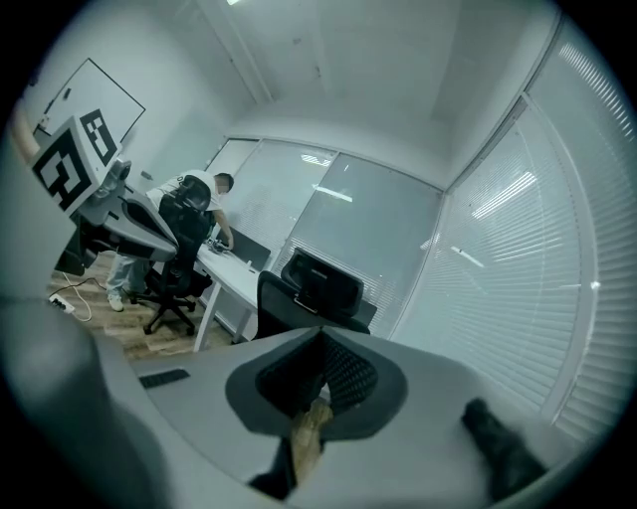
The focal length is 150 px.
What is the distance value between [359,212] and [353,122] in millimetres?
1474

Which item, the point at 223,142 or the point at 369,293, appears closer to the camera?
the point at 369,293

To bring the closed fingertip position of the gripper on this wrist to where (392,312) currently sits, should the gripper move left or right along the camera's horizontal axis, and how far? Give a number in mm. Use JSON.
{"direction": "right", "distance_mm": 633}

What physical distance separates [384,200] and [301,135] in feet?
4.984

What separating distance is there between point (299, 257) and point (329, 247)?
33.31 inches

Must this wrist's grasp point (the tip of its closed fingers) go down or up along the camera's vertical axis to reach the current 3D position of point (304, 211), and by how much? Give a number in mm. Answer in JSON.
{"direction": "up", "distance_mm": 502}

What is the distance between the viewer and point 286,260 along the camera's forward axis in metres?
1.464

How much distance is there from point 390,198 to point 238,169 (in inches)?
82.89

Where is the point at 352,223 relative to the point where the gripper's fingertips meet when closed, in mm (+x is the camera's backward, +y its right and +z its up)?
(-1308, 319, 350)

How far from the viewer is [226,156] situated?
209.3cm

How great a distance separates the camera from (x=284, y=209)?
1.594 metres

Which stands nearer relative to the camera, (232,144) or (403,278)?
(403,278)

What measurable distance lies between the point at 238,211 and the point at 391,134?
2226 millimetres

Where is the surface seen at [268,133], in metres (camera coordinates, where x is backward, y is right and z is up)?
(-1.962, -0.836, 1.930)

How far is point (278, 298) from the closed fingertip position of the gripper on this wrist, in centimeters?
49.9

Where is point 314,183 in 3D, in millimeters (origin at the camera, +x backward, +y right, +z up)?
(-1588, -72, 789)

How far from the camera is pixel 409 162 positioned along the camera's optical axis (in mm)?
1434

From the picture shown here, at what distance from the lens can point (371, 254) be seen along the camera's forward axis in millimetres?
1324

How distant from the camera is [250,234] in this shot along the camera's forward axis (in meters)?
1.627

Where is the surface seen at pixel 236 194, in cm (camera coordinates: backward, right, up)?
(-180.5, -113.7, 80.8)

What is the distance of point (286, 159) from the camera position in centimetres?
175.1

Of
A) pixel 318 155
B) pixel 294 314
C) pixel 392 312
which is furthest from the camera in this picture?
pixel 318 155

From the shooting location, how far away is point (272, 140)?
189.5 centimetres

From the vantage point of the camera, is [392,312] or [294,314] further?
[392,312]

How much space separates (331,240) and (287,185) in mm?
874

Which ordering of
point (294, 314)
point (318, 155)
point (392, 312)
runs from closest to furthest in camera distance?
point (294, 314)
point (392, 312)
point (318, 155)

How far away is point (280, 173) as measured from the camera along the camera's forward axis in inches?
67.60
